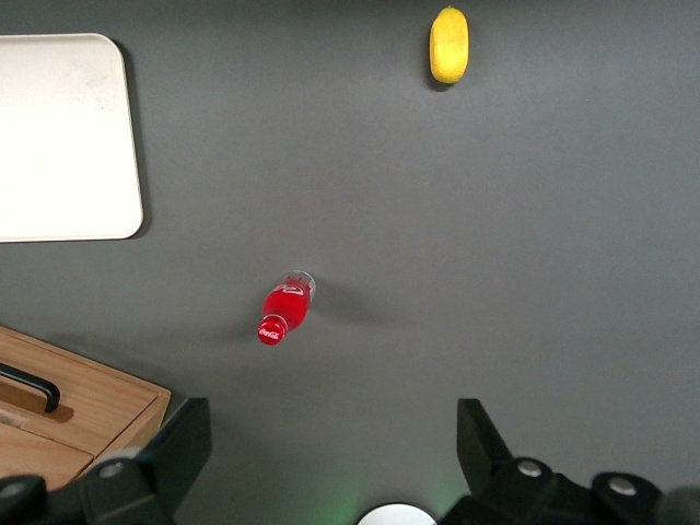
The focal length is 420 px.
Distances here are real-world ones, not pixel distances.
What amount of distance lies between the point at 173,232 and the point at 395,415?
436 millimetres

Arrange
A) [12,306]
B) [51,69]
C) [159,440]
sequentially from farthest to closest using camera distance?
[12,306] > [51,69] > [159,440]

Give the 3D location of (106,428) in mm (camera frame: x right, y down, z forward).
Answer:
(-315, 210, 529)

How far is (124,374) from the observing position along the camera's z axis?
0.642 meters

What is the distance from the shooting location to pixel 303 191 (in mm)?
597

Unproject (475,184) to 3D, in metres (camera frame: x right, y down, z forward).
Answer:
(0.170, -0.111, 0.596)

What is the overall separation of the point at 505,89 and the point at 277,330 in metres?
0.441

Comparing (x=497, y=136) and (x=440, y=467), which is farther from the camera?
(x=440, y=467)

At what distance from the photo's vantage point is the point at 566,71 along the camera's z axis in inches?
22.33

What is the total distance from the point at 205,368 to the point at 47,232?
0.300 meters

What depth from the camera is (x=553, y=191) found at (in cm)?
59.8

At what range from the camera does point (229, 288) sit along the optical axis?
62.3 centimetres

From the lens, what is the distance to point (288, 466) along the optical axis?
681 millimetres

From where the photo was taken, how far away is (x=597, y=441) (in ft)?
2.216

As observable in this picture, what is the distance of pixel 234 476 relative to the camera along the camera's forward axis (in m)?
0.684

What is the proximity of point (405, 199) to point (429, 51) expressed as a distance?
19.9cm

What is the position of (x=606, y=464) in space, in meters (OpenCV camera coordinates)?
(0.412, 0.330, 0.684)

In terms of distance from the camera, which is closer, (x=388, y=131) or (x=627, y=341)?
(x=388, y=131)

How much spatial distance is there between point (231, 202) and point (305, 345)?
0.237 m

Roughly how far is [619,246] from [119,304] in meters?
0.746

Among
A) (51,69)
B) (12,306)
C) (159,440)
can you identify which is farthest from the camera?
(12,306)

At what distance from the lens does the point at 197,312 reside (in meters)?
0.630
